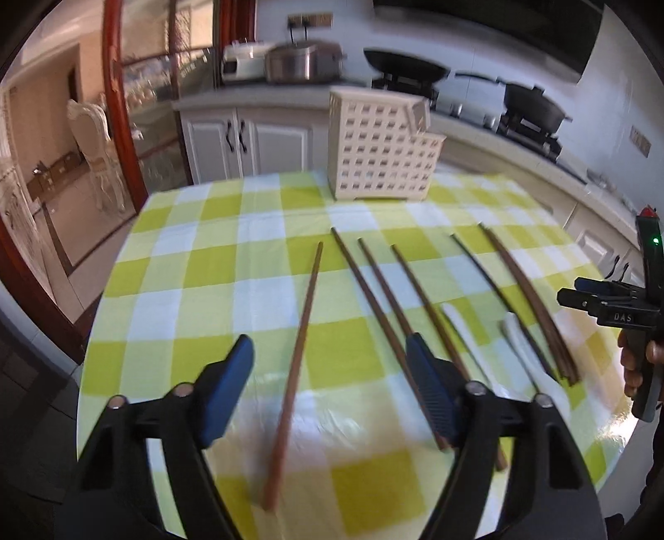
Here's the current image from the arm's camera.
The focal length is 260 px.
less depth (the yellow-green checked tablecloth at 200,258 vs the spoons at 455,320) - the spoons
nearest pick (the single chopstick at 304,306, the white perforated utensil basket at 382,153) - the single chopstick
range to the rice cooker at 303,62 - 0.712 m
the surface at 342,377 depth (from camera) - 0.181 m
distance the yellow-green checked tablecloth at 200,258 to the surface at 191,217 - 0.092 m
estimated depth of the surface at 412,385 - 0.177 m
